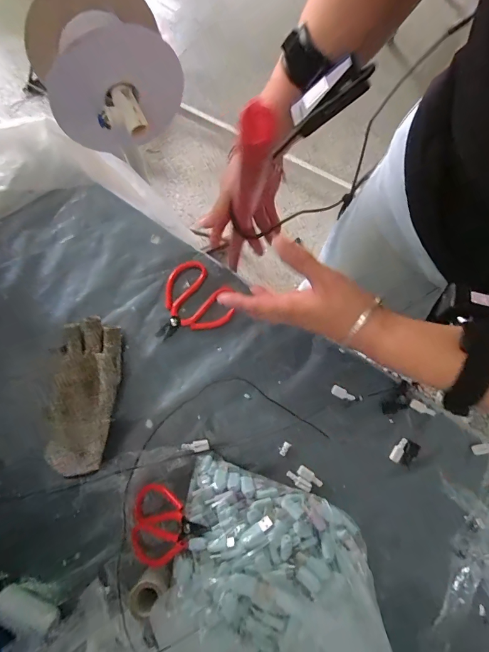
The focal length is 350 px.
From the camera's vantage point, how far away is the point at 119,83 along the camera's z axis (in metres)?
0.474

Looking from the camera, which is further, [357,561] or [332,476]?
[332,476]

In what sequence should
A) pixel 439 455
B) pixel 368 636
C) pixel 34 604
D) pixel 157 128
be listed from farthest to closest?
pixel 157 128
pixel 439 455
pixel 34 604
pixel 368 636

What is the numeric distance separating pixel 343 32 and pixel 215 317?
330 millimetres

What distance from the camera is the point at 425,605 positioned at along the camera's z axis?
41.4cm

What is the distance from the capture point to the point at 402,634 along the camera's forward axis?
0.400 m

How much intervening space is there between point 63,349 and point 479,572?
1.880 feet

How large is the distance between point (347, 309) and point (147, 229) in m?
0.335

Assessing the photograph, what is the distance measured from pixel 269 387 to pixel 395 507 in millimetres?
213

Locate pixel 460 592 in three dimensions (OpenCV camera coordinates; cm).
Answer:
(25.7, 31.7, 41.6)

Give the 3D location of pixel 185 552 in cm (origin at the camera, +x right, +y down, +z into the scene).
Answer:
(-6.1, 23.6, 36.3)

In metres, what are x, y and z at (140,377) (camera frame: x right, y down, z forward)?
(-0.136, 0.068, 0.458)

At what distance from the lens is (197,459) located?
1.401 feet

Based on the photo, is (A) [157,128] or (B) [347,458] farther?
(A) [157,128]

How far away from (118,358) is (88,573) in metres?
0.245

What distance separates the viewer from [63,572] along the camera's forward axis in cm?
39.7

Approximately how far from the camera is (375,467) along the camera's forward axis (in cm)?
44.7

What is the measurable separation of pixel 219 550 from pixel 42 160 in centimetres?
55.1

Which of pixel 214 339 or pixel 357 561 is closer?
pixel 357 561

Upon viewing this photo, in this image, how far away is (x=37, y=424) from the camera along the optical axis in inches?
17.81

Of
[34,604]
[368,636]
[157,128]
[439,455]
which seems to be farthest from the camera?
[157,128]

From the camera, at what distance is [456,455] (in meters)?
0.451

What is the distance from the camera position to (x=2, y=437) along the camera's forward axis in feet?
1.439
